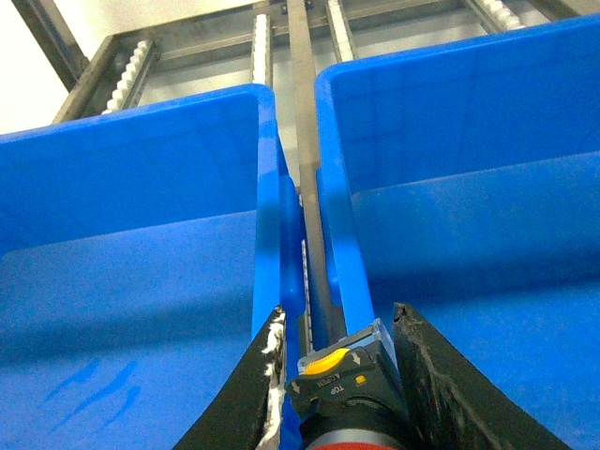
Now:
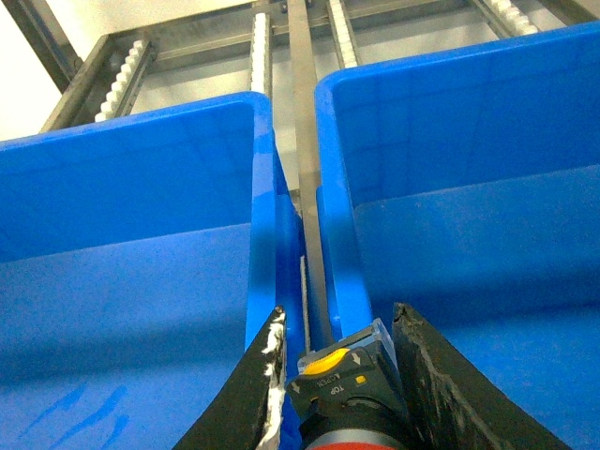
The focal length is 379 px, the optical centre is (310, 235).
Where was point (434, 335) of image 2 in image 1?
on the gripper
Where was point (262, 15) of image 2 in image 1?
[263, 16]
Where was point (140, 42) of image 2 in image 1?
[144, 42]
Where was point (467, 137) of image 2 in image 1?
[457, 127]
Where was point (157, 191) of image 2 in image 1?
[166, 179]
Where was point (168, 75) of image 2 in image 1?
[171, 75]
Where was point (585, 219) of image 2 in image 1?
[569, 204]
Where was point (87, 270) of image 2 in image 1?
[98, 256]
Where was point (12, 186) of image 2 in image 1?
[30, 174]
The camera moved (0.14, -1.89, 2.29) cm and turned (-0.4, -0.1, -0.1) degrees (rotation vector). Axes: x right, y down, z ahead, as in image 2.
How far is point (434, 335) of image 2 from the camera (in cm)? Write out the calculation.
Match in image 1: it moves with the camera, so can't triangulate
Estimated depth ≈ 8.3 cm
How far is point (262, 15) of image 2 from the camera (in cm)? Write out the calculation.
Match in image 1: (263, 16)
Lens distortion: small
Without the rotation = (263, 16) rotated by (0.4, 0.1, 0.1) degrees = (264, 12)
Shift in y = 12 - 15 = -3 px, too small to triangulate
Estimated depth ≈ 81.8 cm
